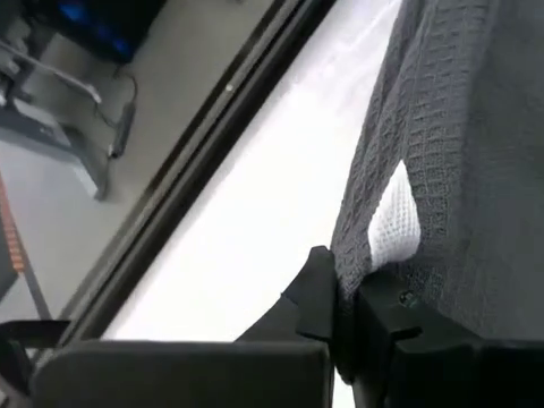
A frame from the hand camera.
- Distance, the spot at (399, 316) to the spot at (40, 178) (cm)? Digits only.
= 267.1
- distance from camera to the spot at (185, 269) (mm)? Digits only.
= 291
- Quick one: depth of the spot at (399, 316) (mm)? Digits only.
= 64
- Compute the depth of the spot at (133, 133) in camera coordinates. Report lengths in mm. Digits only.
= 1888
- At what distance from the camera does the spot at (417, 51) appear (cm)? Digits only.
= 9.8
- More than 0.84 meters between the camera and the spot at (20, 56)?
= Yes
